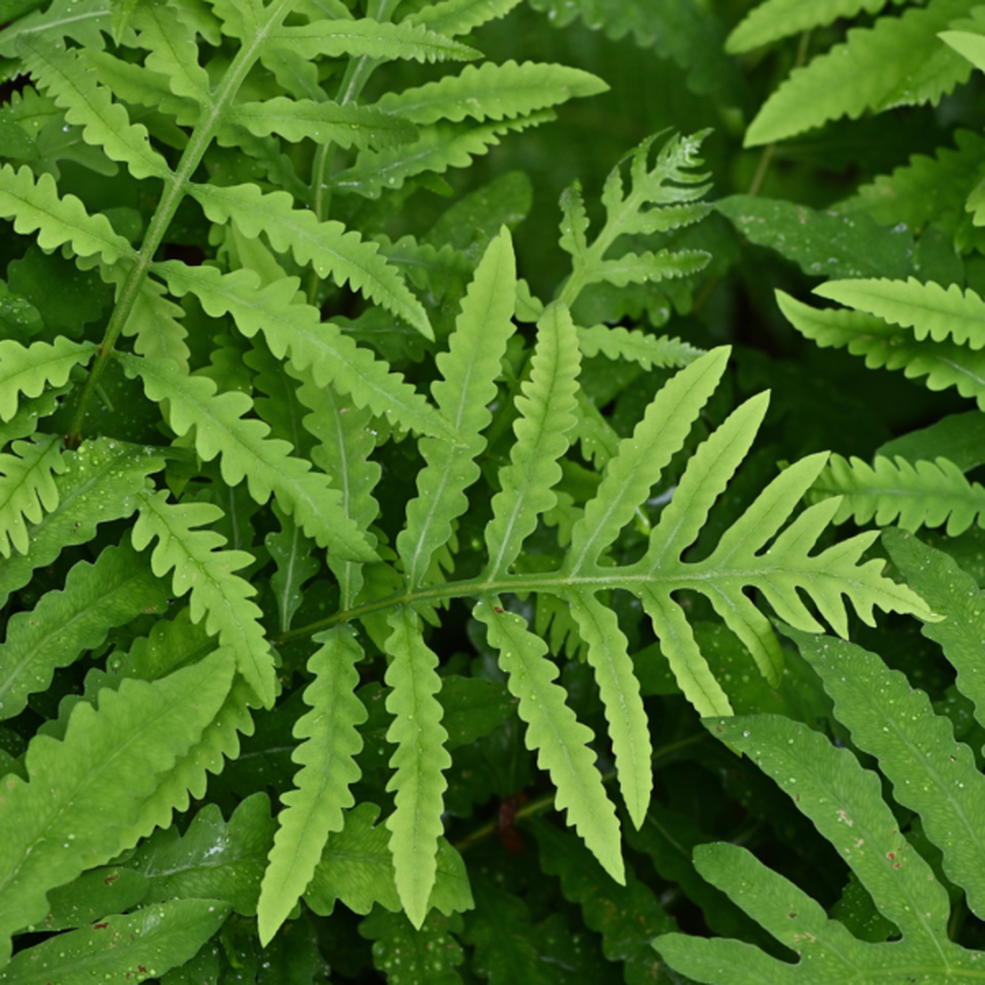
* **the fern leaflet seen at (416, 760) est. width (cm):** 2
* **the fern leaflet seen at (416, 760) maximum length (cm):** 10
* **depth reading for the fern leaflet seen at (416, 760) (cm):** 44
